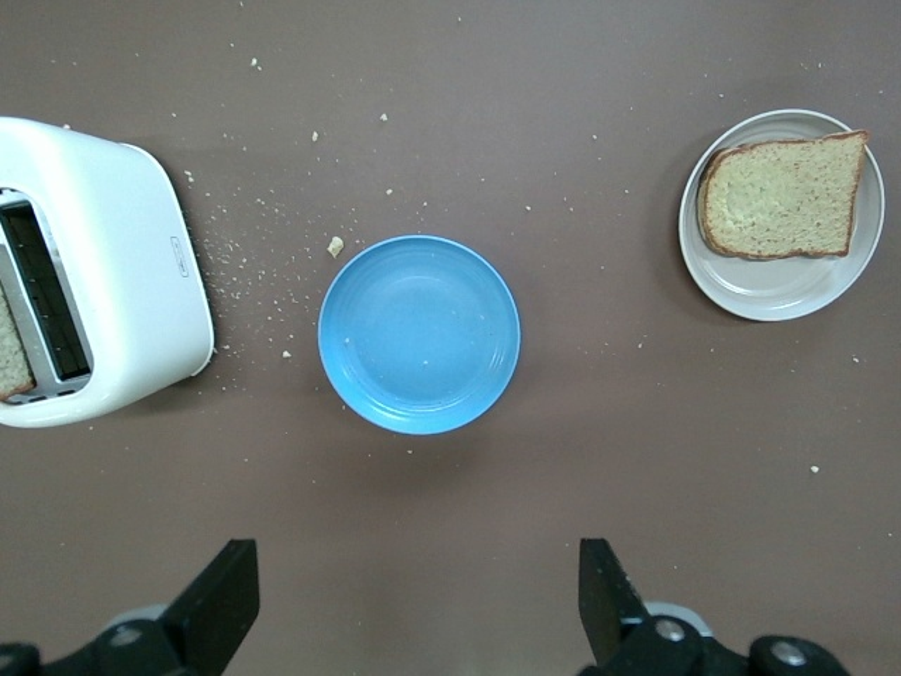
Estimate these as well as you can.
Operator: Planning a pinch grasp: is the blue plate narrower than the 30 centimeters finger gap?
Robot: Yes
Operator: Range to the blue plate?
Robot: The blue plate has a depth from the camera of 55.4 centimeters.
